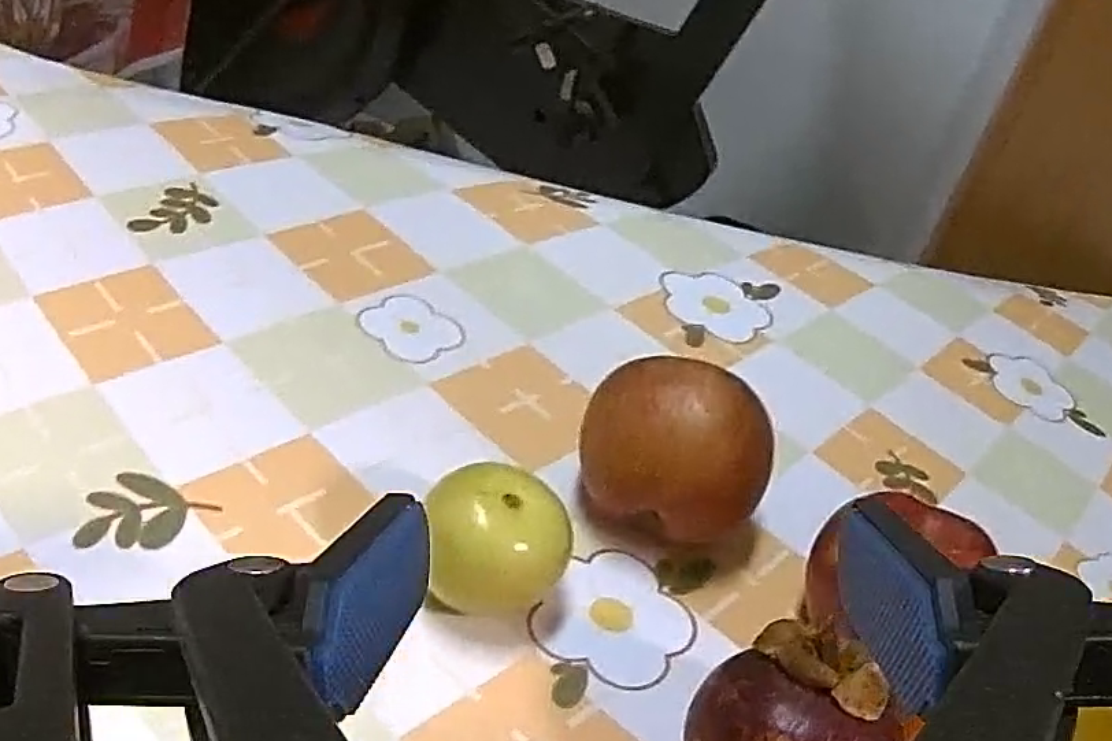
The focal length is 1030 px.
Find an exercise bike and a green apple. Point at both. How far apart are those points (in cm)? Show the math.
Exercise bike: at (325, 0), depth: about 115.1 cm
Green apple: at (500, 532), depth: about 27.6 cm
Offset across the image: about 51.3 cm
Depth offset = 115.1 - 27.6 = 87.5 cm
Straight-line distance = sqrt(offset across the image^2 + depth offset^2) = sqrt(51.3^2 + 87.5^2) = 101.4 cm
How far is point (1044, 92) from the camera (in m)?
0.659
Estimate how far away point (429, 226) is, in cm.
46.2
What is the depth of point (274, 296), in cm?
38.4
